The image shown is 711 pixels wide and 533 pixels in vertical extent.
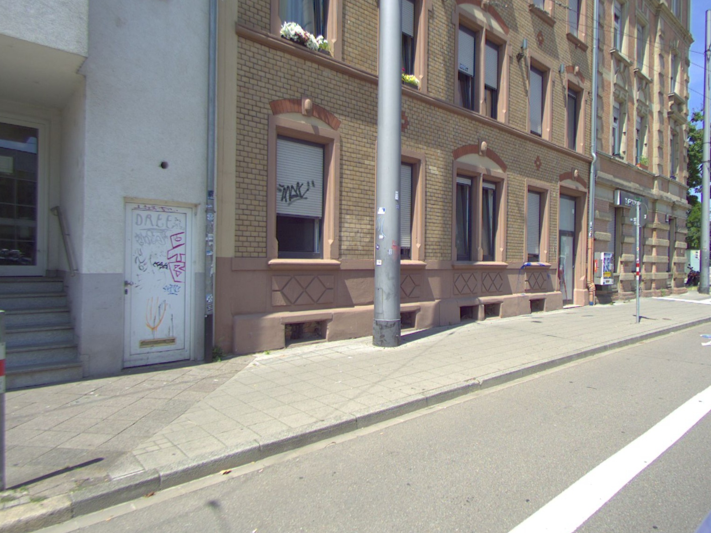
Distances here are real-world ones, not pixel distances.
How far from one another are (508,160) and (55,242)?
31.2 feet

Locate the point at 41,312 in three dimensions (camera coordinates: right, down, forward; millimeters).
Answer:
(-3883, 544, 5878)

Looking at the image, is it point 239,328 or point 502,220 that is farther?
point 502,220

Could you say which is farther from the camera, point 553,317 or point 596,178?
point 596,178

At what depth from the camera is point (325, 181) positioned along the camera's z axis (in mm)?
7944

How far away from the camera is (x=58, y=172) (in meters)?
6.89

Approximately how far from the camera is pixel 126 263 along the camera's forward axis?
5.97 meters

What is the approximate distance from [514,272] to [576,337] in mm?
3274

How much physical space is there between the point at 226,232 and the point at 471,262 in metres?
5.70

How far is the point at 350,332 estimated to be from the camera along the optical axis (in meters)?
8.06

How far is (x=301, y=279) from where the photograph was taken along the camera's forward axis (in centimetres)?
747

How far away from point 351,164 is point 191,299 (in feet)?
11.4

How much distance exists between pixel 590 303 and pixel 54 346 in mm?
13807

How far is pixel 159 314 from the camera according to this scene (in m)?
6.26

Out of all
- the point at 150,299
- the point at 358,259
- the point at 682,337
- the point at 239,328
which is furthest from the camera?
the point at 682,337

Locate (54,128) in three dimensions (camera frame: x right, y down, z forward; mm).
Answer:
(-4368, -1932, 6859)

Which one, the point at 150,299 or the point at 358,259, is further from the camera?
the point at 358,259

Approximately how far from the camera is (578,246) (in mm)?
14400

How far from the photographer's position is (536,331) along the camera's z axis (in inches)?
358

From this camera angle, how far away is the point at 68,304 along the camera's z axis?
6.21m

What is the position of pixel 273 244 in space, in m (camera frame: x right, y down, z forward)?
(-1.46, -0.38, 8.37)

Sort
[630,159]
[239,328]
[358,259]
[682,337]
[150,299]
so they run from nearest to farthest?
[150,299] < [239,328] < [358,259] < [682,337] < [630,159]

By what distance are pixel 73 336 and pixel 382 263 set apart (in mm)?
4311
